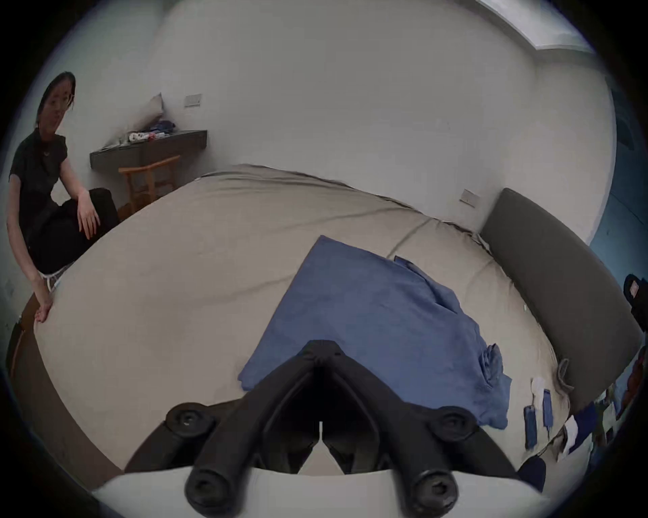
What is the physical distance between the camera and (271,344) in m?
0.314

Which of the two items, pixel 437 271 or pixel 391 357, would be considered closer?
pixel 391 357

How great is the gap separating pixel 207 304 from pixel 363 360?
32.7cm

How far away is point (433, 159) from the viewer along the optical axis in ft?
3.353

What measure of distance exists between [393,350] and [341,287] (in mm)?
196

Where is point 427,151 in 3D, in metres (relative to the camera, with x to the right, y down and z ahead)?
(0.668, -0.702, 0.998)

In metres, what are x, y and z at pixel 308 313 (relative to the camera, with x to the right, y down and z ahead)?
(-0.033, 0.111, 0.387)

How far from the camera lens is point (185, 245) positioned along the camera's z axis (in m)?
0.452

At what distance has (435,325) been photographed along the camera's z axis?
42.5 cm

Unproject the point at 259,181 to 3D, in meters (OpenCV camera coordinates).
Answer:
(-0.351, -0.425, 0.948)

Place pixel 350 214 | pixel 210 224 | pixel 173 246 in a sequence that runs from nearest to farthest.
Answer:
1. pixel 173 246
2. pixel 210 224
3. pixel 350 214

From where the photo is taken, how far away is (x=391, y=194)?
121.8cm

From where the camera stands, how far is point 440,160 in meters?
1.014

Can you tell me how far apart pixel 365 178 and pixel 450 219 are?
0.736 metres

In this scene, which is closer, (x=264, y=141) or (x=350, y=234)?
(x=350, y=234)

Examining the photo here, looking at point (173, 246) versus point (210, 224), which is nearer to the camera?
point (173, 246)

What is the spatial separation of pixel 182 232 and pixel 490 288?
125.5cm

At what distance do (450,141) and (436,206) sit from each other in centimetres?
48.7

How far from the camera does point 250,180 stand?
93.5 cm

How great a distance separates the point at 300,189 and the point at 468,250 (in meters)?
1.050

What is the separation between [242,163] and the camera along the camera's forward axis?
1.186 meters

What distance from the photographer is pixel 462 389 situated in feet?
0.934

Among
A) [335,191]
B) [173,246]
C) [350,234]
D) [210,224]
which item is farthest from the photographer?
[335,191]
